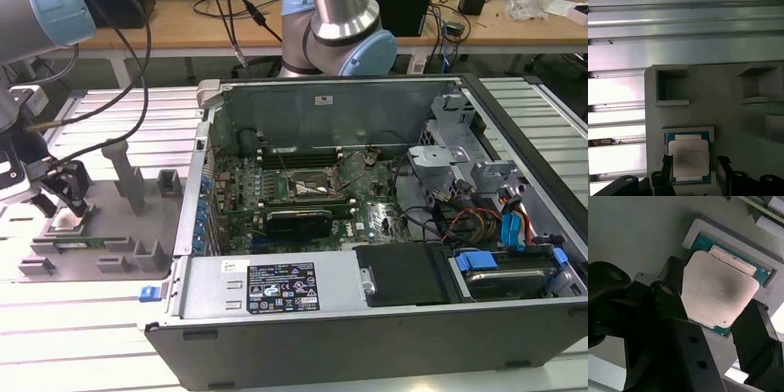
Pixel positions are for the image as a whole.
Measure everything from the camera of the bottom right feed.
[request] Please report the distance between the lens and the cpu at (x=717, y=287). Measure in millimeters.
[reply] roughly 166 millimetres
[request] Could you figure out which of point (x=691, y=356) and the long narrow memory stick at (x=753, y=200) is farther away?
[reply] the long narrow memory stick at (x=753, y=200)
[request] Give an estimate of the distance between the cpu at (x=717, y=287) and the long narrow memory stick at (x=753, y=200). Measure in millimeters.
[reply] roughly 52 millimetres
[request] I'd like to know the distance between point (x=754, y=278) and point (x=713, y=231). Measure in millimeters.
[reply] roughly 36 millimetres
